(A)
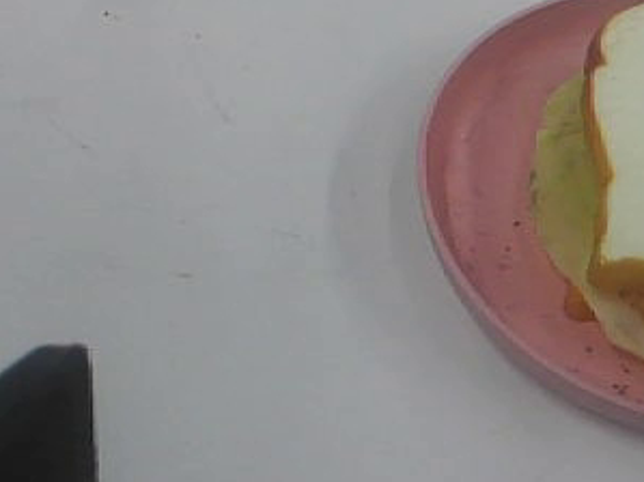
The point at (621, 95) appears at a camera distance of 15.6 inches.
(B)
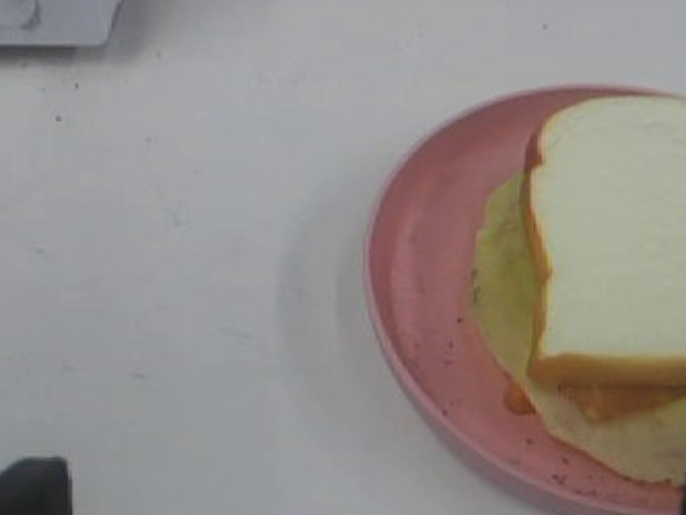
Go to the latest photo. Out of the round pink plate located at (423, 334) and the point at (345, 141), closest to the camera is the round pink plate located at (423, 334).
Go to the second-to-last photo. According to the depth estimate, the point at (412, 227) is 16.9 inches from the camera.
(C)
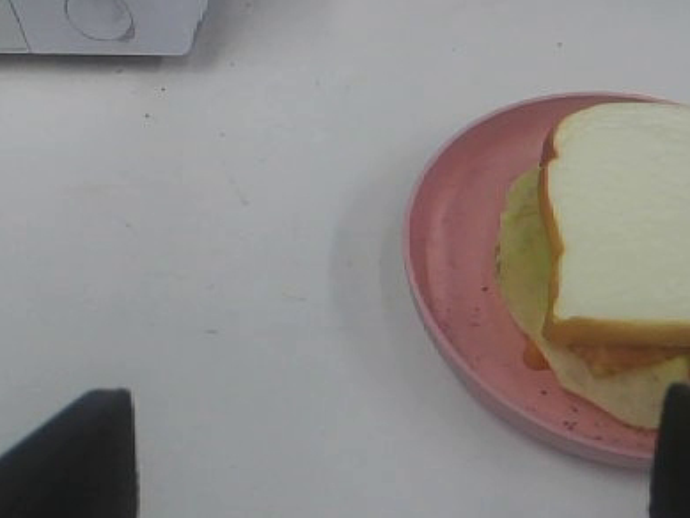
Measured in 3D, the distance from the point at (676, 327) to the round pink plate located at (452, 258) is 4.5 inches.
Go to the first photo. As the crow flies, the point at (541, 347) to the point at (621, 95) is 3.9 inches.
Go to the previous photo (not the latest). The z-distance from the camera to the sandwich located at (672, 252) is 15.0 inches.
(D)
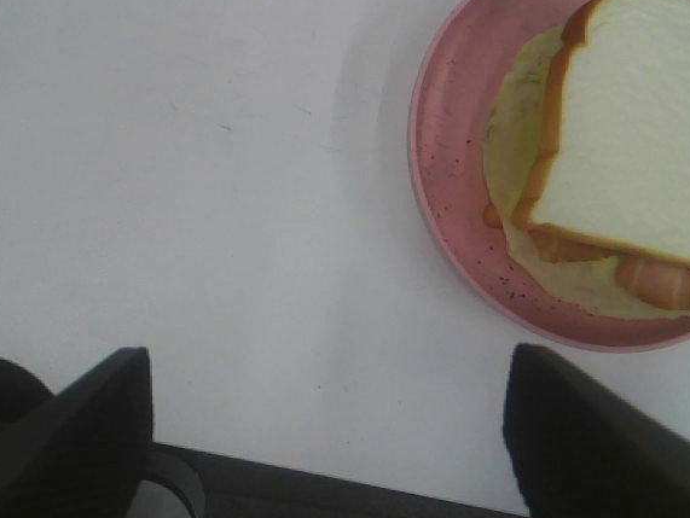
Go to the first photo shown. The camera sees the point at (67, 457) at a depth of 4.5 inches.
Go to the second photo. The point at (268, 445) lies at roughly 15.4 inches from the camera.
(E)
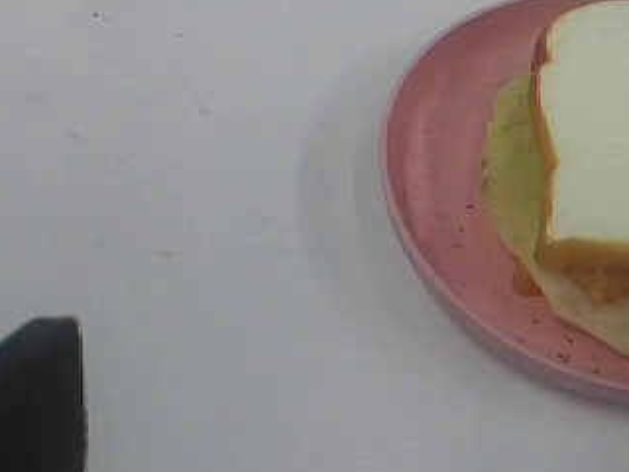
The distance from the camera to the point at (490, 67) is 18.1 inches.
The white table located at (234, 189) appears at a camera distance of 17.4 inches.
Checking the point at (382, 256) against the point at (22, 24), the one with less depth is the point at (382, 256).
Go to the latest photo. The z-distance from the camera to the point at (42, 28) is 19.9 inches.
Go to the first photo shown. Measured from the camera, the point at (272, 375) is 15.6 inches away.
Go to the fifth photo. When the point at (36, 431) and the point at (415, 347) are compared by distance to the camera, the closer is the point at (36, 431).
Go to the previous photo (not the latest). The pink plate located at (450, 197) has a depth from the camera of 12.7 inches.
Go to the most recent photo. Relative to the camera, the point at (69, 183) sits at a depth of 17.6 inches.
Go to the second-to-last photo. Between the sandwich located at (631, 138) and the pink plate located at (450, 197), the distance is 3.5 inches.
